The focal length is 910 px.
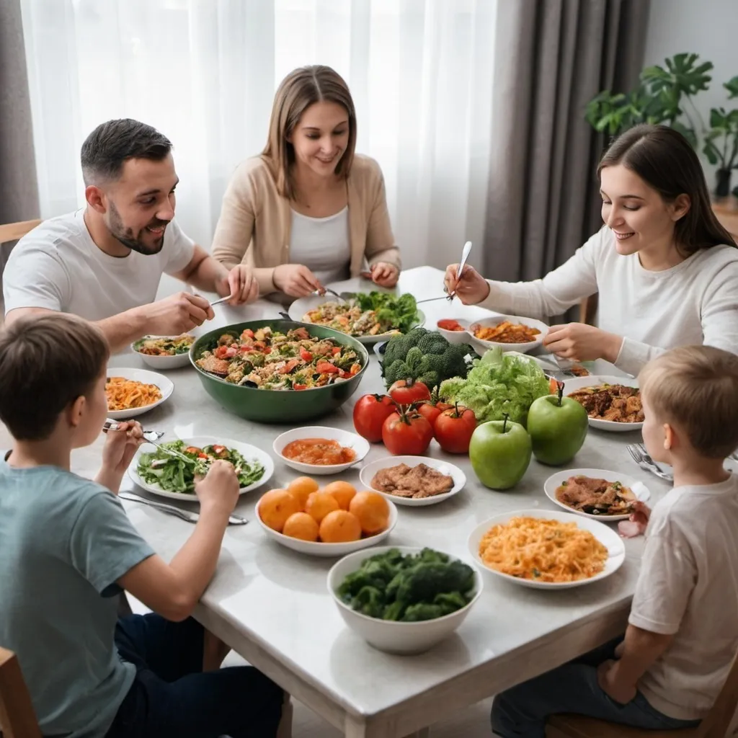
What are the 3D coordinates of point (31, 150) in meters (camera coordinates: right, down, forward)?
(-1.11, -0.72, 2.98)

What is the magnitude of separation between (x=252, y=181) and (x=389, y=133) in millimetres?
1212

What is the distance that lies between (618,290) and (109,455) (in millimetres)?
1481

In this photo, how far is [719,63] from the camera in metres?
4.27

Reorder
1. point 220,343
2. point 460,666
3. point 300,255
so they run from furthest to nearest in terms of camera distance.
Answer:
1. point 300,255
2. point 220,343
3. point 460,666

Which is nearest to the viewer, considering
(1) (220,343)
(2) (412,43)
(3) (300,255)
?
(1) (220,343)

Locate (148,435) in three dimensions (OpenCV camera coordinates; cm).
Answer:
(-45, 14, 185)

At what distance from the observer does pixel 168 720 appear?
59.6 inches

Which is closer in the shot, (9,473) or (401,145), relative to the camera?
(9,473)

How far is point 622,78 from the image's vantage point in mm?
4555

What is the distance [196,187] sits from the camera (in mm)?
3586

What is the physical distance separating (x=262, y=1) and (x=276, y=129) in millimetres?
794

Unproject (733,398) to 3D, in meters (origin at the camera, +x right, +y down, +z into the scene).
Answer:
(0.57, 0.05, 1.42)

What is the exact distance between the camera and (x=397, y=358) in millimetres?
2105

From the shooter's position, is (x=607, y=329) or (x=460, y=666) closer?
(x=460, y=666)

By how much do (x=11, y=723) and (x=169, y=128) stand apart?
2.66m

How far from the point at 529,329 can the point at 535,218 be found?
2.09 m

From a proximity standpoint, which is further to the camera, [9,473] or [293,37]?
[293,37]

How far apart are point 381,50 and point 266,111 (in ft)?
2.10

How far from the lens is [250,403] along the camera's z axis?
1.93 meters

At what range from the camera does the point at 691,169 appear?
2.22m

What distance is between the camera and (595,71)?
4355mm

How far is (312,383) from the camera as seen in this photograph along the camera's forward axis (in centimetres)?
198
